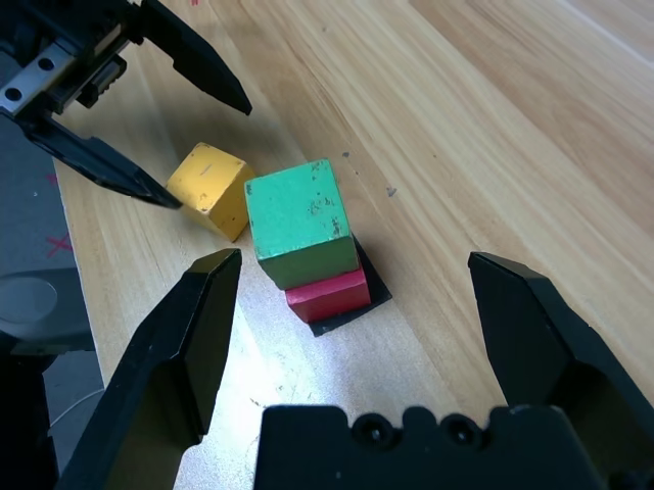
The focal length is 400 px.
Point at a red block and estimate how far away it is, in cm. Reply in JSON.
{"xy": [325, 298], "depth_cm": 20.0}
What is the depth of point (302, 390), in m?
0.22
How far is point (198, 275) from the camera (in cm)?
10.3
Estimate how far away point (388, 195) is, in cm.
25.8
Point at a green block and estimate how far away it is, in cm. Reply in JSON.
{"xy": [298, 219], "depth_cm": 16.9}
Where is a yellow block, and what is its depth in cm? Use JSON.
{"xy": [207, 183], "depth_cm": 24.1}
